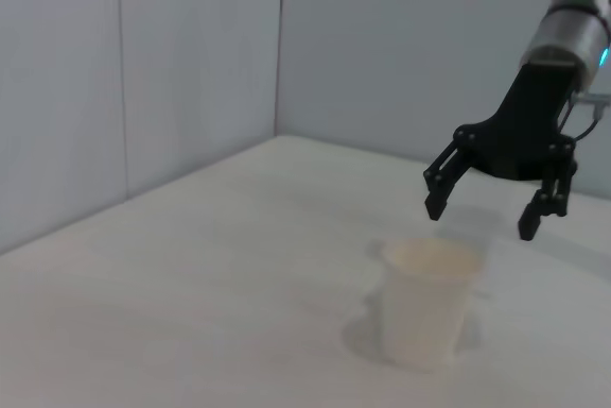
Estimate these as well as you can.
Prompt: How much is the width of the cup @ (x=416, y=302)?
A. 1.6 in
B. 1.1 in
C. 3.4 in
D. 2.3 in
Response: D

